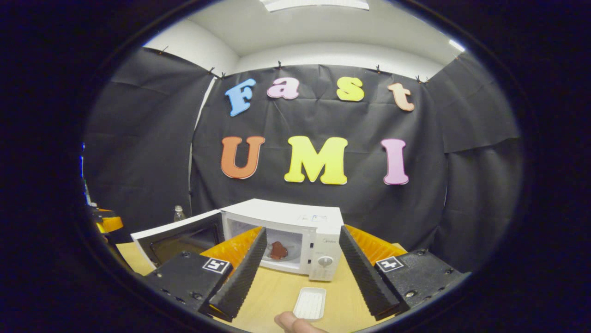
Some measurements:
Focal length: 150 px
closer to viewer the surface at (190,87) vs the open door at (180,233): the open door at (180,233)
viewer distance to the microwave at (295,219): 44.8 cm
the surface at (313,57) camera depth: 100.6 cm
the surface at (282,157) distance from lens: 88.2 cm
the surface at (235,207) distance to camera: 51.4 cm
